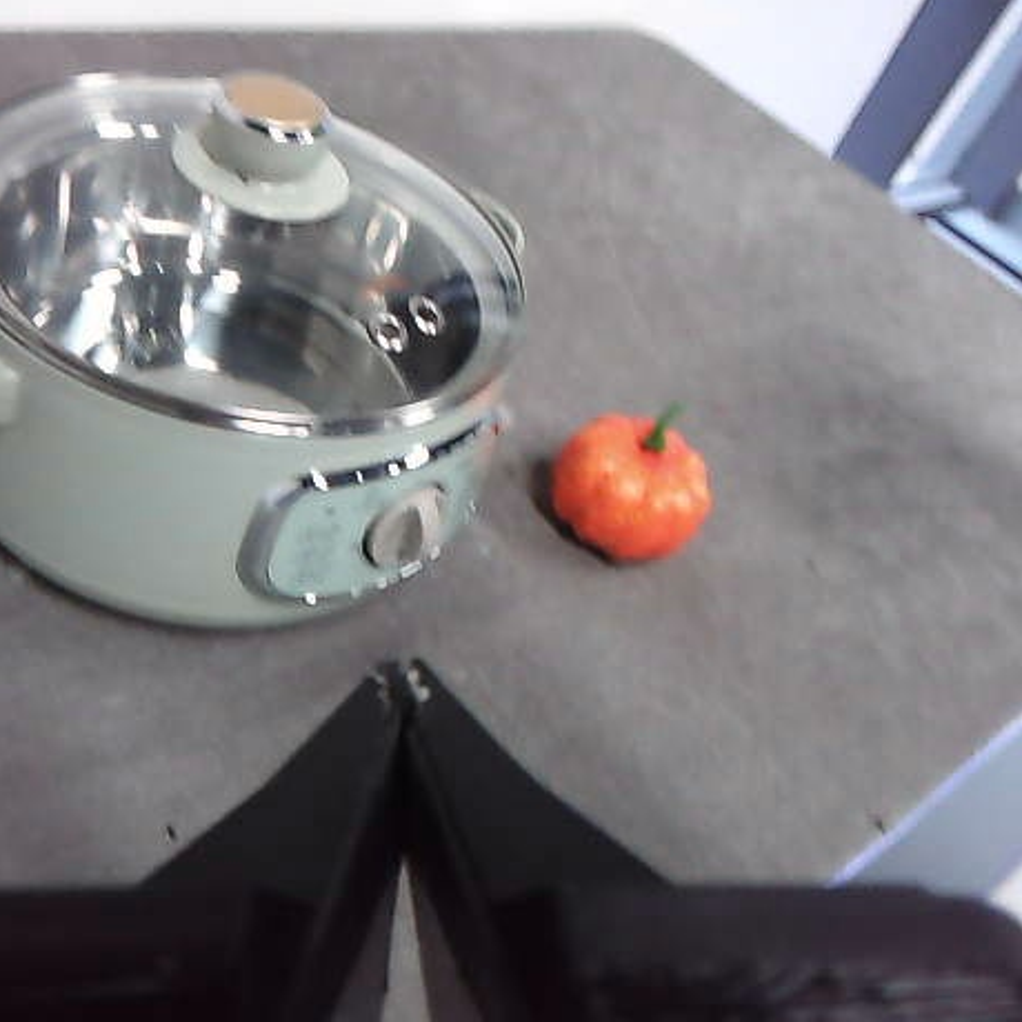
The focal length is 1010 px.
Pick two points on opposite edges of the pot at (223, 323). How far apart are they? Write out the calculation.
Physical size ≈ 21.3 cm
Edge pixels: (53, 580), (332, 118)
Size in the image = √((332 - 53)² + (580 - 118)²) = 540 px
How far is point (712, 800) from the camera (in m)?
0.451
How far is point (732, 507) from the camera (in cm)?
59.8
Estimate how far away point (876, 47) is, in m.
1.541
